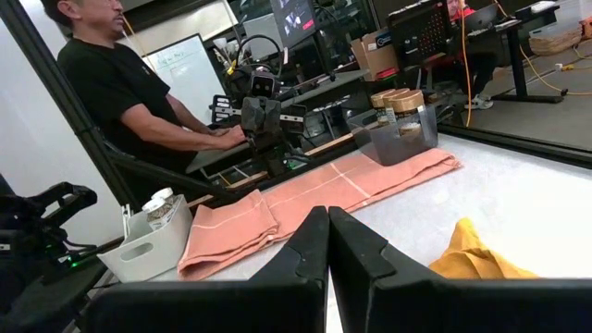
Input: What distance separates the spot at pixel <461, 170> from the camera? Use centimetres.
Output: Looks like 48.5cm.
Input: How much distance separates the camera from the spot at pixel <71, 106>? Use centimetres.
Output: Depth: 64.9cm.
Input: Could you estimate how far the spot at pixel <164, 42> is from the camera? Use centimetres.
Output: Approximately 344.3cm.
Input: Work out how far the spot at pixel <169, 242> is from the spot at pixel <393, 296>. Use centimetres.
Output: approx 57.4cm
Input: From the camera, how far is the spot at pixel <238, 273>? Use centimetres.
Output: Depth: 45.9cm.
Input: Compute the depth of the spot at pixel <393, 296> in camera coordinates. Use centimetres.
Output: That's 4.9cm.
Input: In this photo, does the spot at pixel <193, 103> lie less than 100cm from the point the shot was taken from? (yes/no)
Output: No
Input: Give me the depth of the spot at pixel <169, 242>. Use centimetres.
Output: Approximately 54.9cm.
